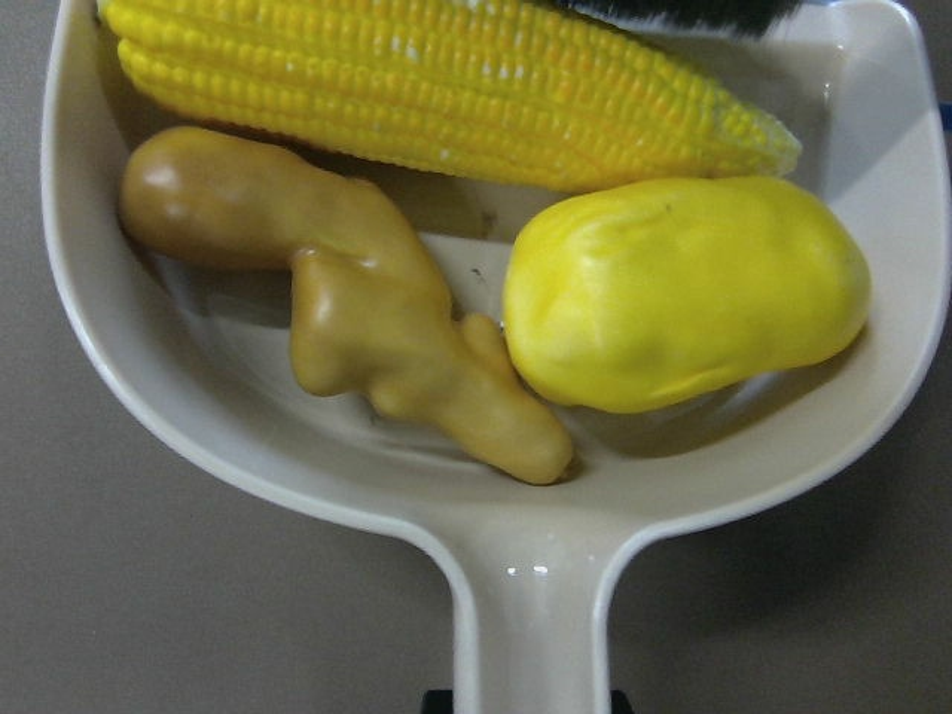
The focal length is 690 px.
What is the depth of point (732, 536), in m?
0.21
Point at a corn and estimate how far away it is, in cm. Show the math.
Position in the image: (491, 89)
Endpoints: (116, 35), (785, 128)
Size in the image = √((785 - 116)² + (128 - 35)²) = 675 px
True size ≈ 17.0 cm
Distance = focal length · true size / size in the image = 690 · 17.0 / 675 = 17.4 cm
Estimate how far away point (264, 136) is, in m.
0.18
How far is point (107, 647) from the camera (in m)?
0.19
